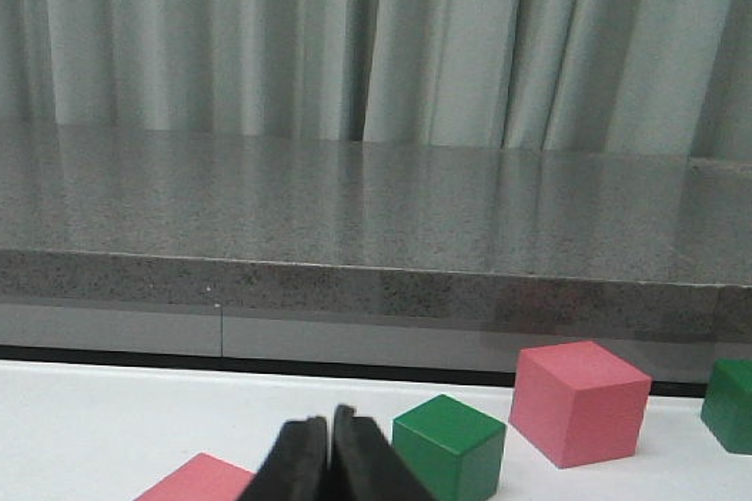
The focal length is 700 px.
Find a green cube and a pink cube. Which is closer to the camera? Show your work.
Green cube: pixel (448, 441), depth ≈ 39.6 cm
Pink cube: pixel (578, 394), depth ≈ 44.2 cm
Compare the depths: 39.6 < 44.2
Closer: green cube
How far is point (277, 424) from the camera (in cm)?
50.1
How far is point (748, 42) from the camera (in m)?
1.104
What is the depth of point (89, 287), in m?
0.544
